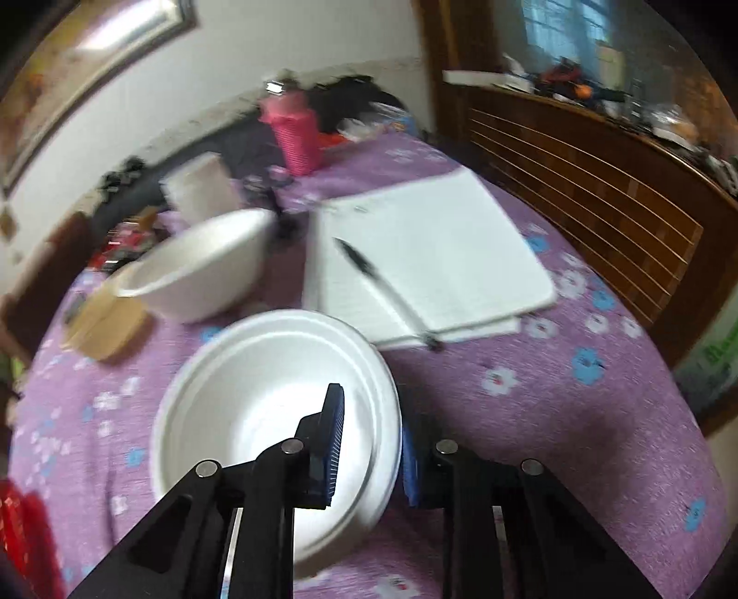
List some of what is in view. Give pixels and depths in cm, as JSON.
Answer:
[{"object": "notebook", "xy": [434, 257], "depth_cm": 21.6}, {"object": "small white bowl", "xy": [277, 415], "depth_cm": 15.2}]

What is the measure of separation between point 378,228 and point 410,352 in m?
0.129

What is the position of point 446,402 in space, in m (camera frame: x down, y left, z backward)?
(0.048, -0.047, -0.152)

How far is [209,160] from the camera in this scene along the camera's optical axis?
0.892 ft

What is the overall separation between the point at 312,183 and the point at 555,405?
404 mm

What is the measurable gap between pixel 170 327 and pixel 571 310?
1.146 ft

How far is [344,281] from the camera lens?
0.720 feet

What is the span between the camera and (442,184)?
27.1cm

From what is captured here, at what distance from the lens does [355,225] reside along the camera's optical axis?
26.3 cm

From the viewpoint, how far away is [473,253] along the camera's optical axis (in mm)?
208

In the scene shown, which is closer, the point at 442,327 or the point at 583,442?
the point at 583,442

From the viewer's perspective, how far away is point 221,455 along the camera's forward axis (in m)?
0.135

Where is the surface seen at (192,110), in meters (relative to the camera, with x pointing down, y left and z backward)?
(-1.110, 0.921, -0.992)

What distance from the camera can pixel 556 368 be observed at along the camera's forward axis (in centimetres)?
14.7

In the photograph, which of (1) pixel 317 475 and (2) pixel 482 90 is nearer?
(1) pixel 317 475

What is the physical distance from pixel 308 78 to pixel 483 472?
66.09 inches

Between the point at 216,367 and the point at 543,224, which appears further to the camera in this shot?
the point at 543,224

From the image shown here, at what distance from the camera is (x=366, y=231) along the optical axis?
0.830ft
